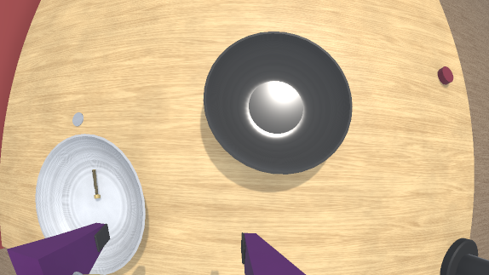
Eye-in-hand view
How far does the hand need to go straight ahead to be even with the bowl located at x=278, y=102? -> 18.5 centimeters.
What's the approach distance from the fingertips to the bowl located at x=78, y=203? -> 16.4 centimeters.
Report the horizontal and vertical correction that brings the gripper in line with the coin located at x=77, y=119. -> Left: 19.2 centimeters and up: 6.2 centimeters.
